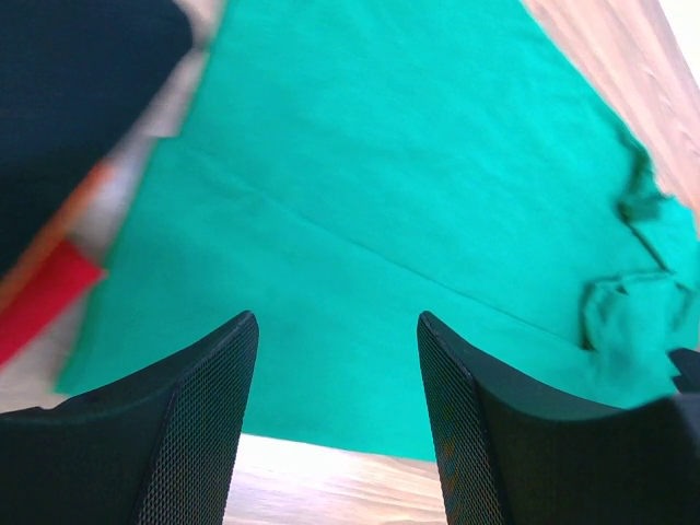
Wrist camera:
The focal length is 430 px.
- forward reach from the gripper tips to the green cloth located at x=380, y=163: 0.128 m.
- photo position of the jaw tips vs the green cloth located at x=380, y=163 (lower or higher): Lower.
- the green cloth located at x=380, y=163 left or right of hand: Right.
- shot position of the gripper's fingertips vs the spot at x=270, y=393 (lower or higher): Higher.
